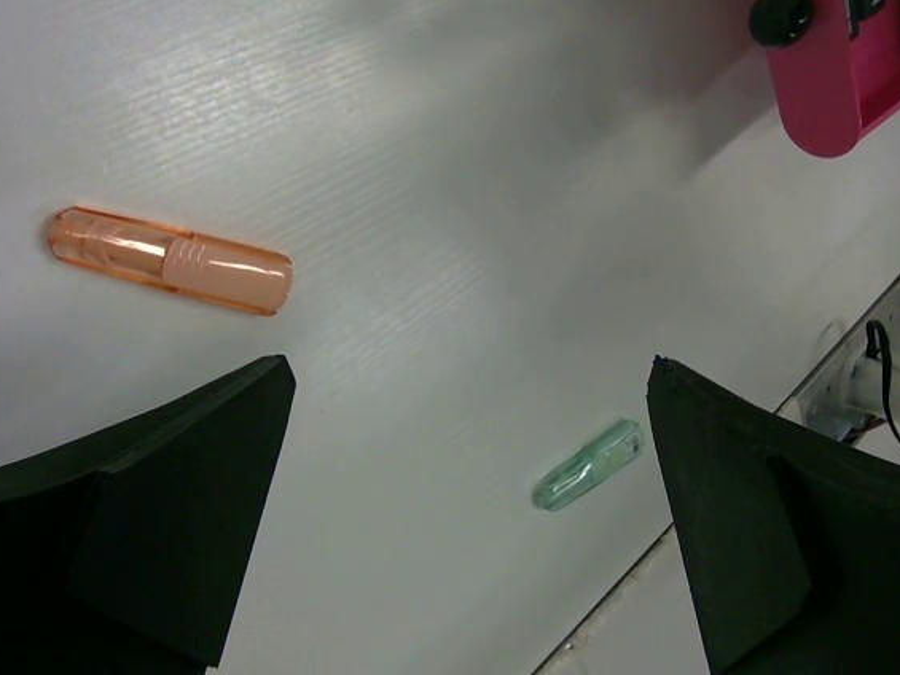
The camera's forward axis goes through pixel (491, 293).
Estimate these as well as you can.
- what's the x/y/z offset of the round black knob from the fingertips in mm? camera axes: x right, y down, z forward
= (152, -159, 162)
